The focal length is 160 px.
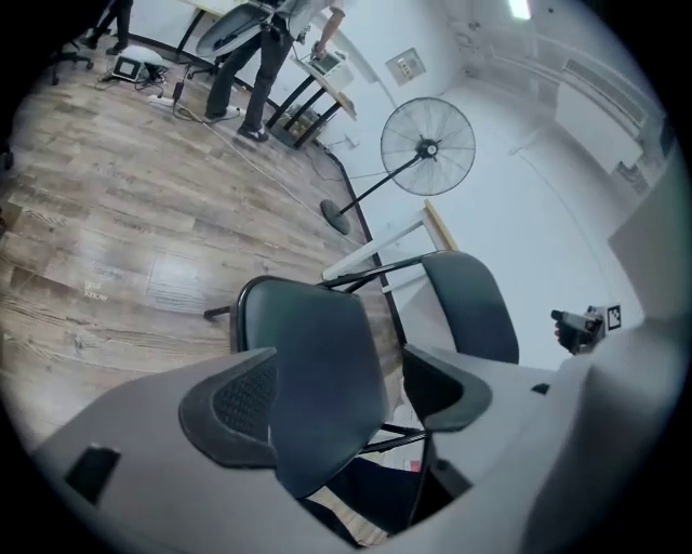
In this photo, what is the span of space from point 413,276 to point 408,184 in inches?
36.17

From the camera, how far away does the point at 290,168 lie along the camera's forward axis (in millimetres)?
1397

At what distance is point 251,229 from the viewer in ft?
2.615

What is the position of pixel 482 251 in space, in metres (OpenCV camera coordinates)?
(1.358, -0.217, 1.320)

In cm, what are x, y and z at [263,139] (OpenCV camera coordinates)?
(-76.1, -126.9, 118.9)

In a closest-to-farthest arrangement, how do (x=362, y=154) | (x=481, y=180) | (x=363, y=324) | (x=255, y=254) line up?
(x=363, y=324) < (x=255, y=254) < (x=481, y=180) < (x=362, y=154)

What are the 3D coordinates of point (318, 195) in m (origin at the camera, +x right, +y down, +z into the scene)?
(-0.271, -0.823, 1.611)

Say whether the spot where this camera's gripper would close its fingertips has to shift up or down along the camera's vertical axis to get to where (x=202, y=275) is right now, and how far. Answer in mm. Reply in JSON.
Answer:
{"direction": "up", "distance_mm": 47}

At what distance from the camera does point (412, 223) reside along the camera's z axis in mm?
763

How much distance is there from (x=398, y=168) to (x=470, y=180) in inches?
40.26

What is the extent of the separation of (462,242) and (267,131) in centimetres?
240.2

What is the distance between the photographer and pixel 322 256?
1.209m

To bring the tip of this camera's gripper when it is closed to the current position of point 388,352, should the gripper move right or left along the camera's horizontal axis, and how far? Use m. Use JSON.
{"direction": "right", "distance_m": 0.399}

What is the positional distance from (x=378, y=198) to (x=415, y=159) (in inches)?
41.29

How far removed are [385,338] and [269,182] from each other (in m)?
1.643

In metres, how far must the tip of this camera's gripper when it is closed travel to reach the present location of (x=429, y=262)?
0.409

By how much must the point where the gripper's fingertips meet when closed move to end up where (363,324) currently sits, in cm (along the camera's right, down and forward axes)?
(5.2, 10.1, 37.8)

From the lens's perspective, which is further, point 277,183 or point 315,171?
point 315,171

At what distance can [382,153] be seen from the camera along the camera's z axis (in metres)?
1.139

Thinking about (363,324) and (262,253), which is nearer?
(363,324)

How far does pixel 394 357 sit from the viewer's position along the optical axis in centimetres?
142.9

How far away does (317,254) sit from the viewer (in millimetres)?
1167

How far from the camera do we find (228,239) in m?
0.670

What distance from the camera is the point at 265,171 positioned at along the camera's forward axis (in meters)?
1.080

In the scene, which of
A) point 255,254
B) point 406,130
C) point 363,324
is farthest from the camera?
point 406,130

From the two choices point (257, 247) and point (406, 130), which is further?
point (406, 130)

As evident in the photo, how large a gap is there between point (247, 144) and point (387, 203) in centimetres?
176.1
